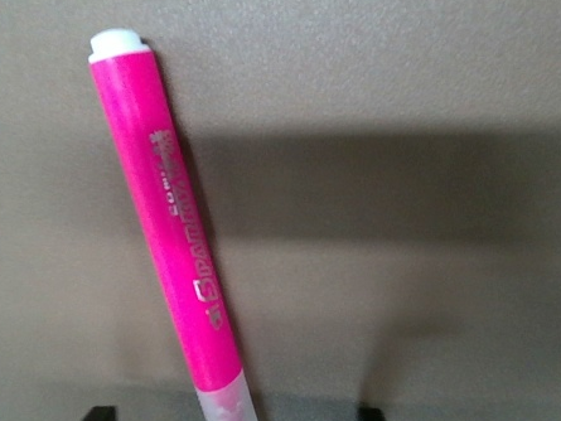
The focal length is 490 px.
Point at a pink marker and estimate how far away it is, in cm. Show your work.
Position in the image: (177, 250)
Opposite edges: (153, 265), (209, 248)
Size in the image = √((209 − 153)² + (265 − 248)²) = 59 px
Actual size ≈ 1.6 cm
Distance = focal length × actual size ÷ size in the image = 490 × 1.6 ÷ 59 = 13.3 cm
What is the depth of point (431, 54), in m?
0.12
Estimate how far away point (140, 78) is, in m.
0.12
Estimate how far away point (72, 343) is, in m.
0.16
